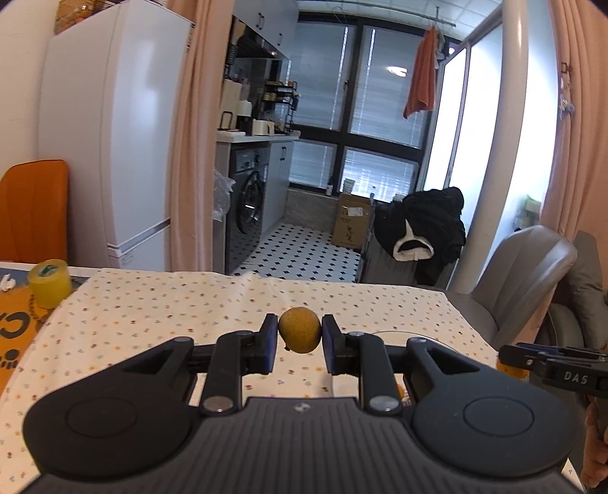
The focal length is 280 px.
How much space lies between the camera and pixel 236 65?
6.956 feet

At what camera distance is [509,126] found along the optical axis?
34.96 inches

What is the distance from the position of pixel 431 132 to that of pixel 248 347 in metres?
2.680

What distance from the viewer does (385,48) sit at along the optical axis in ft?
6.868

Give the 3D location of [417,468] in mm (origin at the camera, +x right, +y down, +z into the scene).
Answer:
(22, 40, 38)

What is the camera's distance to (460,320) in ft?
1.521

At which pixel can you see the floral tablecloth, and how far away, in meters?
(171,300), 0.401 meters

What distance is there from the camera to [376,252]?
4.111ft

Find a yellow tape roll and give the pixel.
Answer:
(50,283)

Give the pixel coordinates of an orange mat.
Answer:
(15, 323)

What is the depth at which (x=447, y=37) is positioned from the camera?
179.7 cm

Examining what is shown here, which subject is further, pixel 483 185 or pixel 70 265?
pixel 483 185

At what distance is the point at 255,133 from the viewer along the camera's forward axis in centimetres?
180.9

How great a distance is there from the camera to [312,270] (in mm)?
2092

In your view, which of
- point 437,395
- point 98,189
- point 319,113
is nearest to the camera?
point 437,395

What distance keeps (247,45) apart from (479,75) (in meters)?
1.524

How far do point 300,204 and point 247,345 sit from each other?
2.755m

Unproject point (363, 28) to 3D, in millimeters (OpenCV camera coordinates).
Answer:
(612, -2196, 2056)

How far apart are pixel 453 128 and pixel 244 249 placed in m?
1.742

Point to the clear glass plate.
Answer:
(394, 339)

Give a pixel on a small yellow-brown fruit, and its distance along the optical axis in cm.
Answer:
(299, 330), 12.8 cm

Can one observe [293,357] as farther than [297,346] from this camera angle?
Yes
